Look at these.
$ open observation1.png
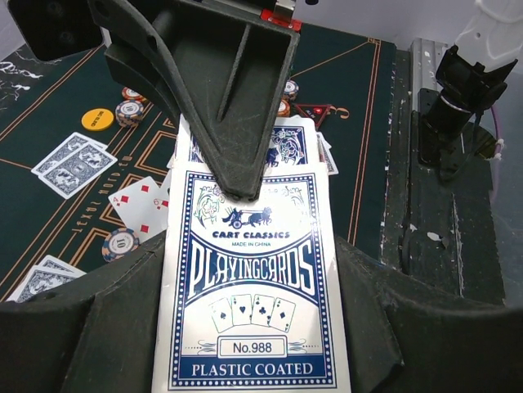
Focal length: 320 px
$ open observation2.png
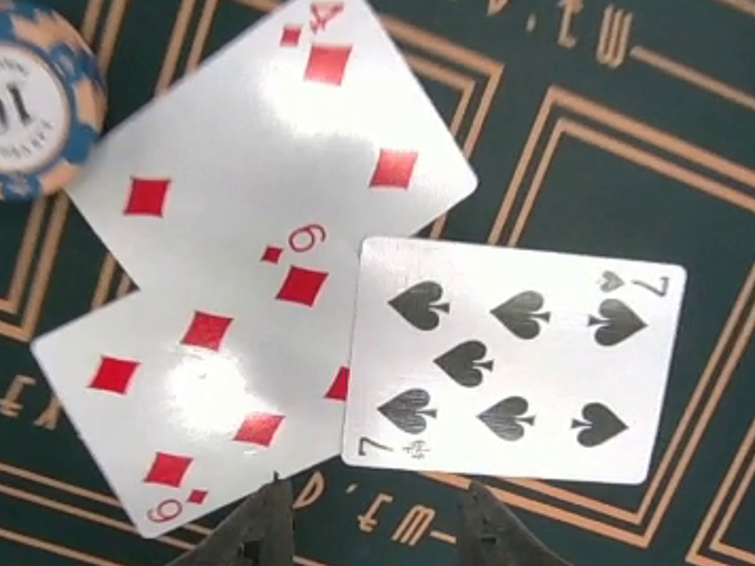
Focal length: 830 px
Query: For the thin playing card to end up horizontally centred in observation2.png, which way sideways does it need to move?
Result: Left
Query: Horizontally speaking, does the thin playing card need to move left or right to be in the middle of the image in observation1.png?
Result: Right
